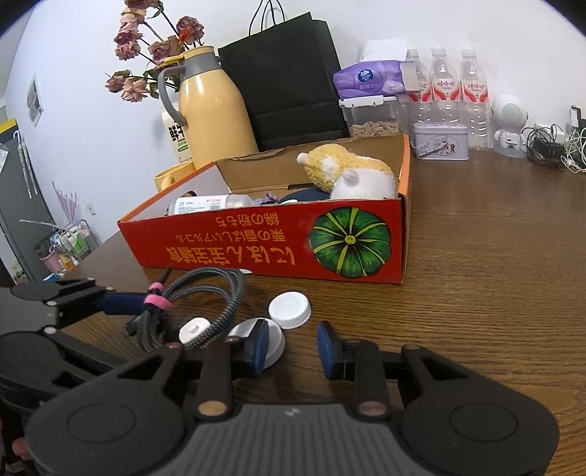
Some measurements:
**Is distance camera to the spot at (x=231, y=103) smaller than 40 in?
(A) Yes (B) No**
A

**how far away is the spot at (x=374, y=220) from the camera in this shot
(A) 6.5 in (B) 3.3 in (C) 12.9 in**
A

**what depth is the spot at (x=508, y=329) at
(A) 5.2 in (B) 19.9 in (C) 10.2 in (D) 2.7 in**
A

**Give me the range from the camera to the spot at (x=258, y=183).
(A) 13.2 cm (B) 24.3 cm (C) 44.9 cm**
C

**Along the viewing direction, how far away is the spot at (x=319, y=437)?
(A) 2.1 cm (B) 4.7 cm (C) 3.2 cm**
B

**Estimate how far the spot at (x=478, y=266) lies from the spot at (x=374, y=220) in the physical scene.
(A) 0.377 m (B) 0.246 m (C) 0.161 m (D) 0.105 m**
D

